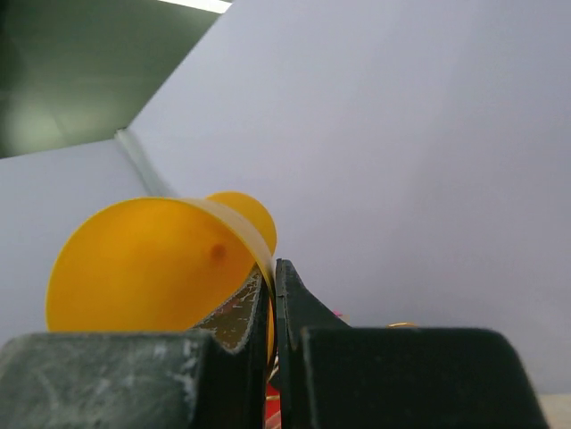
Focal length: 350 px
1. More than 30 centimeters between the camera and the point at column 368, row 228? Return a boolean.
True
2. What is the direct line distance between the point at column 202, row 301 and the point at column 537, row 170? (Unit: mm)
555 millimeters
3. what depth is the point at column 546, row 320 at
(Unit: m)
0.584 meters
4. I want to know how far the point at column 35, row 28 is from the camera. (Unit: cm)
127.2 centimeters
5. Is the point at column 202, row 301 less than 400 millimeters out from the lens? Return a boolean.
True
